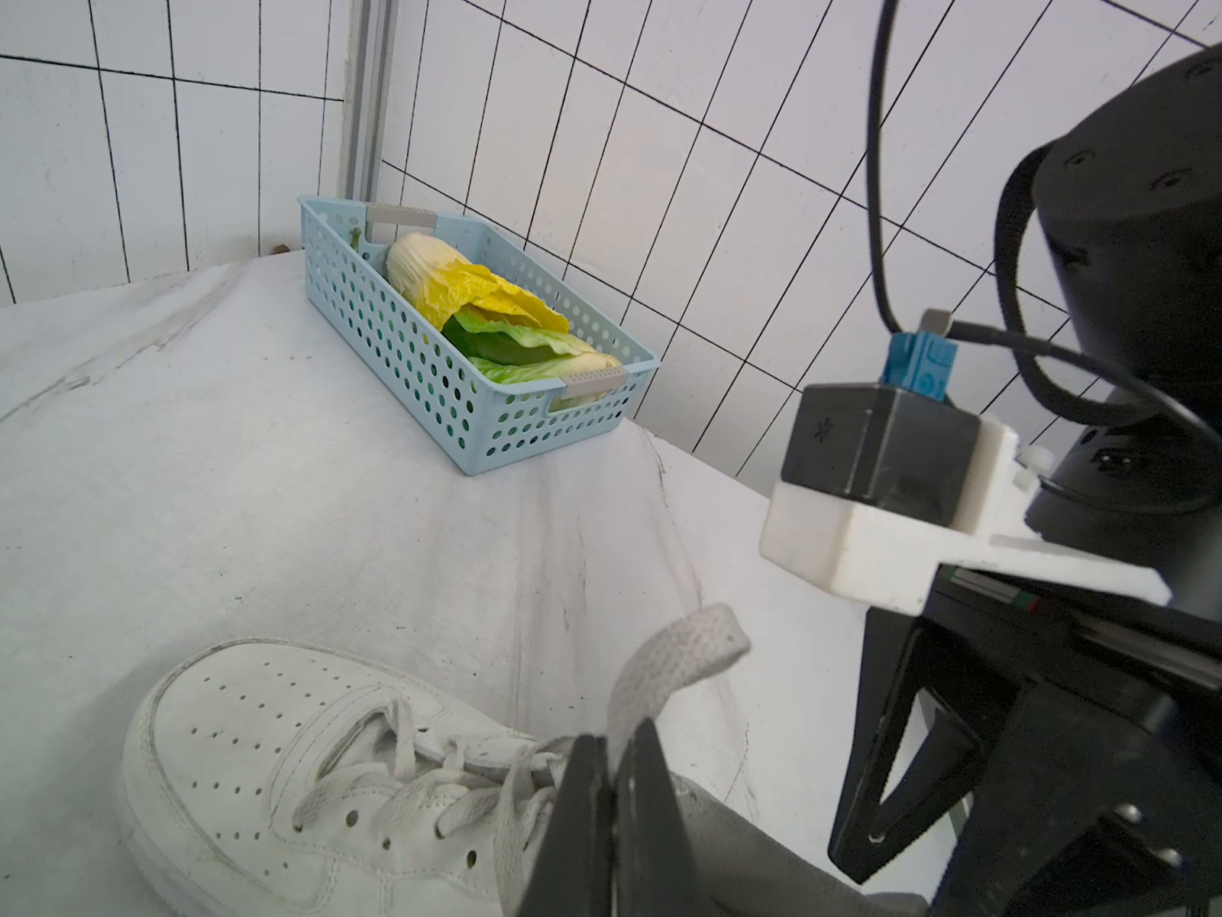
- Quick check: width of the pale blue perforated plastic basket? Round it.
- 12 in
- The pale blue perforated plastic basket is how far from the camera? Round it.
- 14 in
